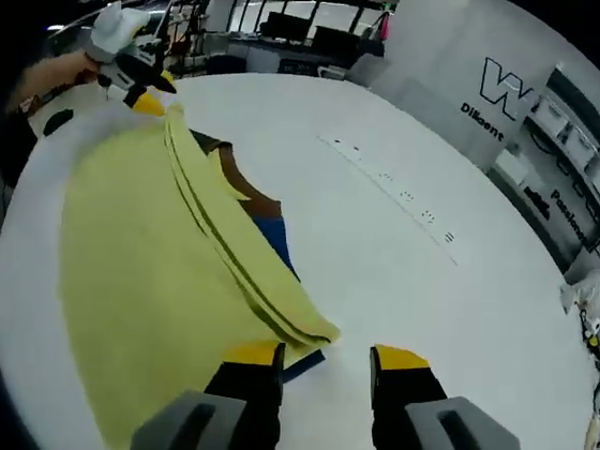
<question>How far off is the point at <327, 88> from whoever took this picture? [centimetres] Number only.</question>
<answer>64.5</answer>
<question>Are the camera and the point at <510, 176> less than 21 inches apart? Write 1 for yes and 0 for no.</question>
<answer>0</answer>
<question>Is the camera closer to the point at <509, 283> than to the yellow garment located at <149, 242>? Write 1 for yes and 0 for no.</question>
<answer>0</answer>
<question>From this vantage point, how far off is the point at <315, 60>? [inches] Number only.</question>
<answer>70.3</answer>
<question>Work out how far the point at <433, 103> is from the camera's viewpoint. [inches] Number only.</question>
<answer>30.6</answer>
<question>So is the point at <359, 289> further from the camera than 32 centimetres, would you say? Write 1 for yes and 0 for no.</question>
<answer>0</answer>
